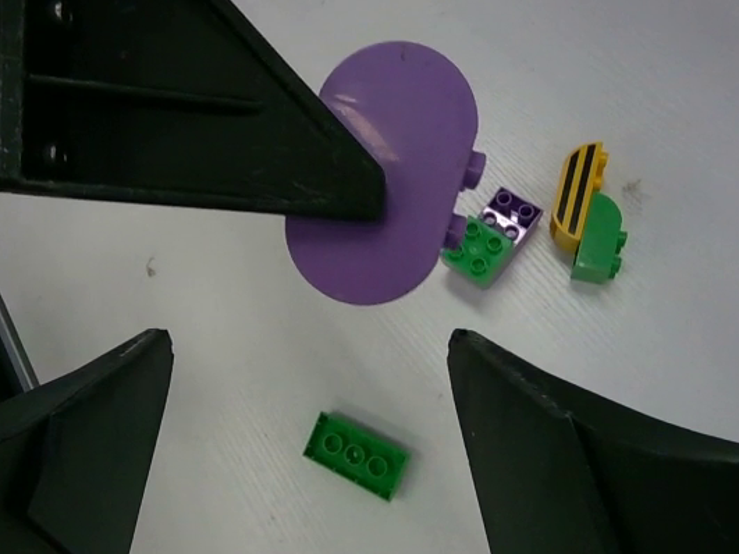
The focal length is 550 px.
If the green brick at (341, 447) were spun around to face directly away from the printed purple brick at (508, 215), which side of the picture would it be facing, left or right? left
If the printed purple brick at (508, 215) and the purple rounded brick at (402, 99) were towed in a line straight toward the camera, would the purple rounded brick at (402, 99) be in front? yes
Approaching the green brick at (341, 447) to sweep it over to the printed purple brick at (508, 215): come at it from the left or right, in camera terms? left
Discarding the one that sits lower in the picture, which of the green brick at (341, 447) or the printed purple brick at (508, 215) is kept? the printed purple brick
